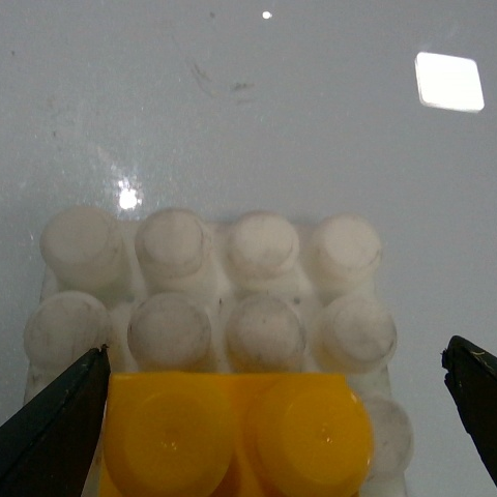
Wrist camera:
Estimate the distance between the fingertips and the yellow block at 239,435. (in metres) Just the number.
0.023
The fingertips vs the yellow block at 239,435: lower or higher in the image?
higher
